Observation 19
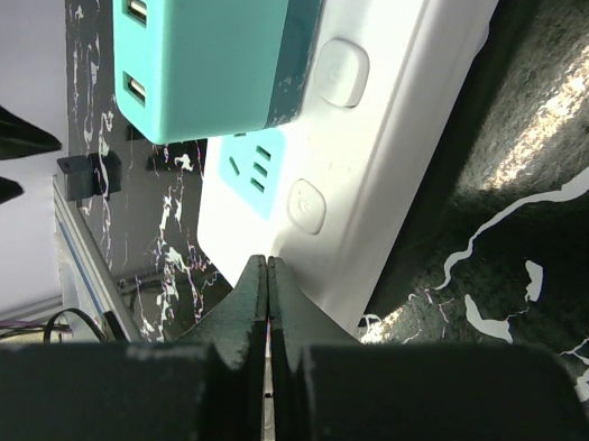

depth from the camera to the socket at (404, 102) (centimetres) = 10.2
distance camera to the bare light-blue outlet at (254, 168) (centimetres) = 14.8
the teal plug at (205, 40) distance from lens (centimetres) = 9.2
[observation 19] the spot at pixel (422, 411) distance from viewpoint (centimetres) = 3.2
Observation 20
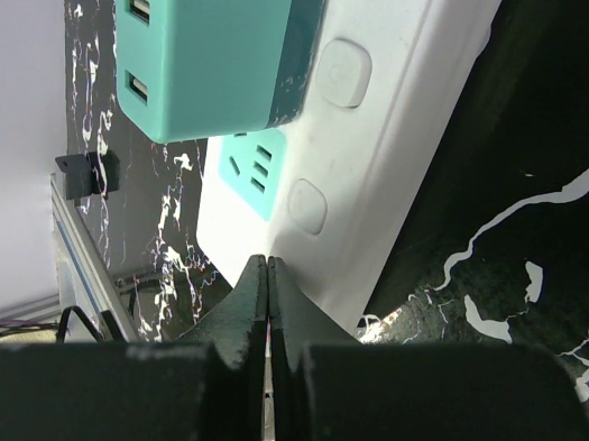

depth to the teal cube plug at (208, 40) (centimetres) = 9.1
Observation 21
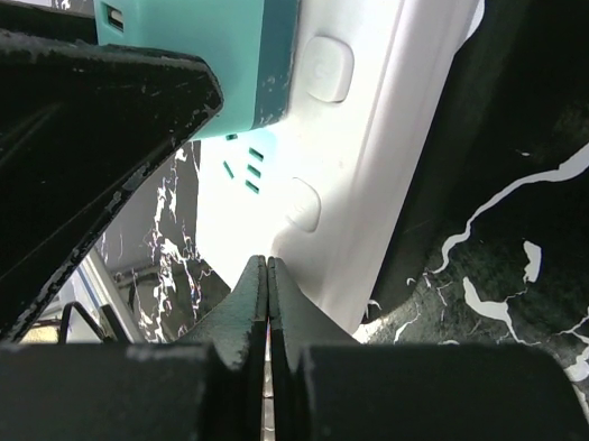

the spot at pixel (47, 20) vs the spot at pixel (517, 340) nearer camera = spot at pixel (47, 20)
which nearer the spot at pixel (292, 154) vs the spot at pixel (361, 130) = spot at pixel (361, 130)
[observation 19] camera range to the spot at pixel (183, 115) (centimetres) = 9.9
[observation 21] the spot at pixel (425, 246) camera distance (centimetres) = 14.2
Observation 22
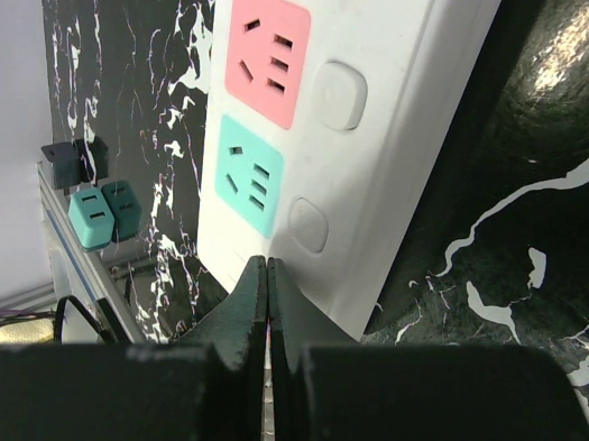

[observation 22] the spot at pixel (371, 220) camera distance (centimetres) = 11.7
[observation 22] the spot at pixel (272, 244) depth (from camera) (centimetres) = 15.0
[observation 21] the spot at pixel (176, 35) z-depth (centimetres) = 8.9
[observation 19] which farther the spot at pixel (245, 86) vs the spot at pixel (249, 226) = spot at pixel (249, 226)
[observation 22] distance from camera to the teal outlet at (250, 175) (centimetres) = 14.7
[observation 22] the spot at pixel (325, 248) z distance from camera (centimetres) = 13.0
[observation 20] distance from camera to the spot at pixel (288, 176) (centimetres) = 13.6
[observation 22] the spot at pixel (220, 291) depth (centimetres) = 26.1
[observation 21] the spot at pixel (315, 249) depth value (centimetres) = 13.3
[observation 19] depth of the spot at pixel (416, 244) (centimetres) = 14.4
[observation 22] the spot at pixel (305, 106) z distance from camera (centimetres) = 11.8
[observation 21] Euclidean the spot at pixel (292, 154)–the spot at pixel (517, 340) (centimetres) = 8.3
